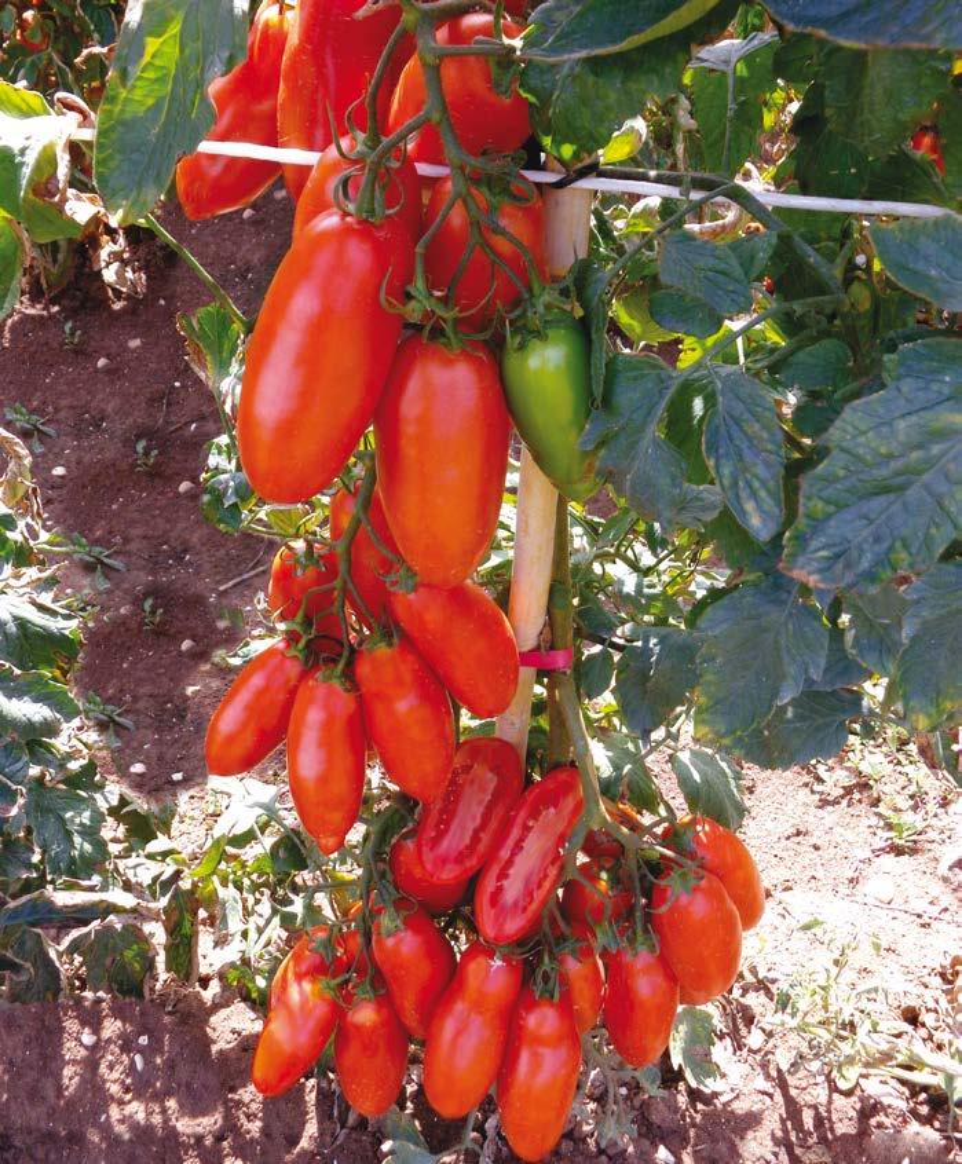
What distance separates the green unripe tomato near (552, 401) from the camera, in inches? Format: JSON
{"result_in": 26.2}
Looking at the picture, what's the actual width of the elongated red tomato near (319, 354), in inches? Format: JSON
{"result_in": 2.1}
What's the overall length of the elongated red tomato near (319, 354), in inches? Format: JSON
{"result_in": 4.4}
Hey, how wide's the green unripe tomato near (552, 401), in inches? Format: JSON
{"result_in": 1.3}
The length of the green unripe tomato near (552, 401) is what, in inches? Format: JSON
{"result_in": 2.9}
How much length does the green leaf near (746, 450) have, in inches? Format: JSON
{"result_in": 2.6}
